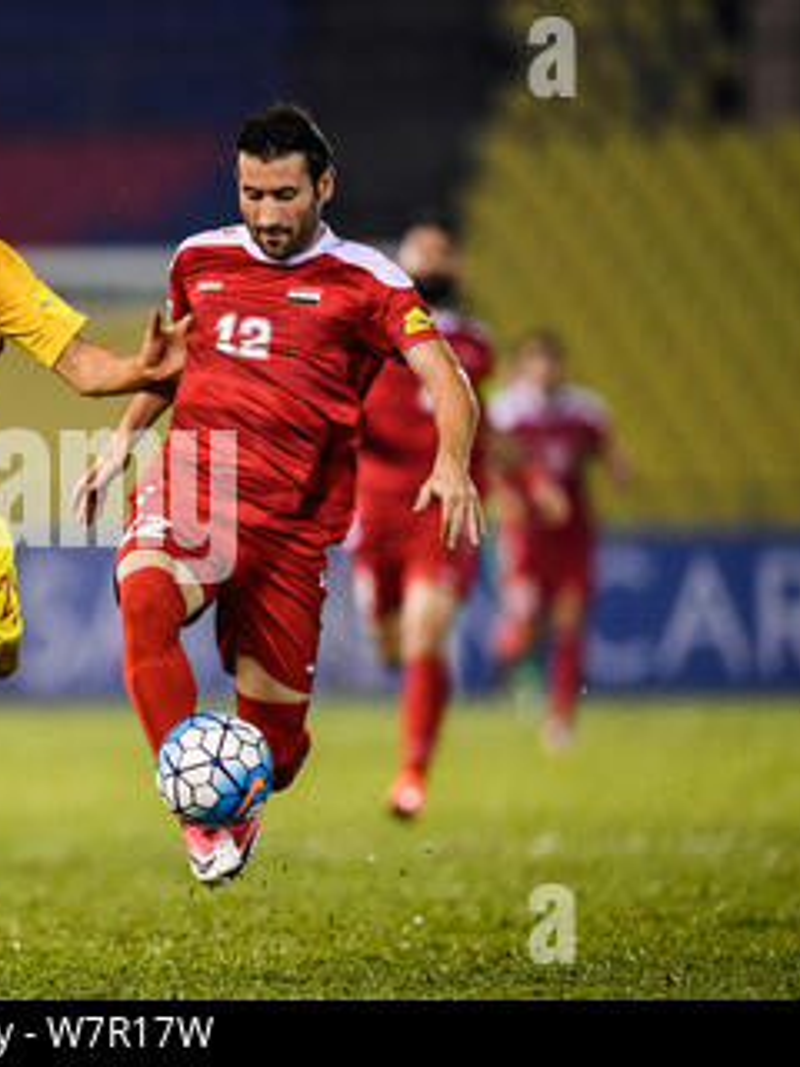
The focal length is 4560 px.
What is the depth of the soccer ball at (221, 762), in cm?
1139.8
